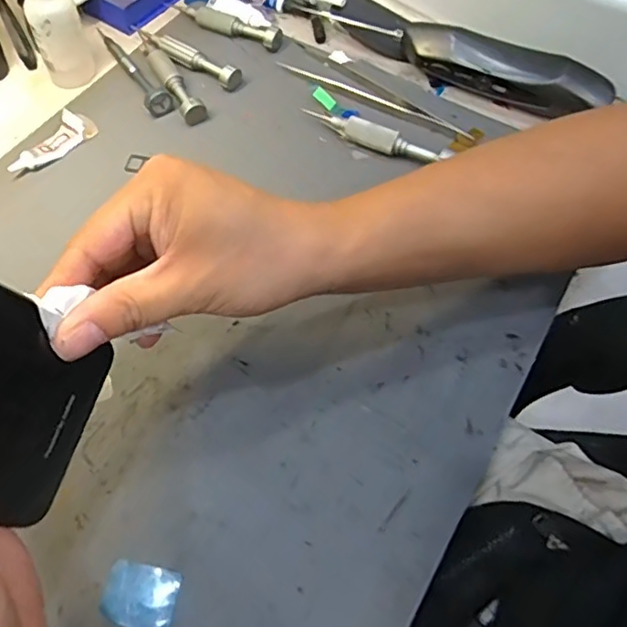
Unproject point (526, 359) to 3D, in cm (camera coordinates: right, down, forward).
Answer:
(10.9, 2.2, 32.8)

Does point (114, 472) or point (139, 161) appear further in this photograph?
point (139, 161)

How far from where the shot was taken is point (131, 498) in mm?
283

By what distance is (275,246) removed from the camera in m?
0.225

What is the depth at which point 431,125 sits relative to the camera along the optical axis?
0.400 metres

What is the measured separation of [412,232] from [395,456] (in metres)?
0.116

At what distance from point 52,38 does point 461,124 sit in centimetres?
29.3

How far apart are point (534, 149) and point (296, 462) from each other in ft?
0.596

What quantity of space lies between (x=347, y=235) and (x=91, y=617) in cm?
19.3

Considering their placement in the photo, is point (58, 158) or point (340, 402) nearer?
point (340, 402)

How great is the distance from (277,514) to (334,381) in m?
0.069

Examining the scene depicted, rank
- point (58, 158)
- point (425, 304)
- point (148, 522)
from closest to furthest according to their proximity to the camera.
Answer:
point (148, 522), point (425, 304), point (58, 158)

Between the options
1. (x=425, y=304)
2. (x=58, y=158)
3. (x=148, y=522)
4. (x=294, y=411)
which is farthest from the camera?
(x=58, y=158)

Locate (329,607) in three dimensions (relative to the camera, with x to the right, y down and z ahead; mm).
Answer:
(5, 122, 270)

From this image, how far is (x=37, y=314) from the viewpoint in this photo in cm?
20.0

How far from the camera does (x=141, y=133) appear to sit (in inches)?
15.41

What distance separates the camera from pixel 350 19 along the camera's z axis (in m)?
0.437

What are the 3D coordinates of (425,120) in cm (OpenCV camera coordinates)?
(7.7, -13.2, 40.0)

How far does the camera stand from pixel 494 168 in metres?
0.261

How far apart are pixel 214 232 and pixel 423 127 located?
9.36 inches

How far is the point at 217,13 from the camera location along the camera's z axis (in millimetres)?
437

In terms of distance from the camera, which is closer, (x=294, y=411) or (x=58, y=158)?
(x=294, y=411)

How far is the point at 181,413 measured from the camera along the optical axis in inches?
11.90
